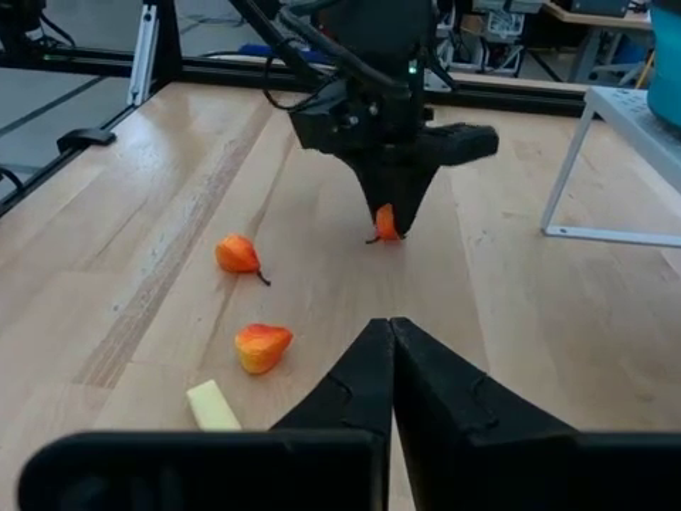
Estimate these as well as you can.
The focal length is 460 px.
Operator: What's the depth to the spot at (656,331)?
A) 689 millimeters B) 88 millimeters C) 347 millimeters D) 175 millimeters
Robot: C)
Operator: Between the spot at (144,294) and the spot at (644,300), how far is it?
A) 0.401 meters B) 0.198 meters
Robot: A)
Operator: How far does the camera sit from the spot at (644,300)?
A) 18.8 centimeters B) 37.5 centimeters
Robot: B)
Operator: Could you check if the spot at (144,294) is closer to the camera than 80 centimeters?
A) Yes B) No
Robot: A)
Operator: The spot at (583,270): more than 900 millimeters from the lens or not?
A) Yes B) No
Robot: B)
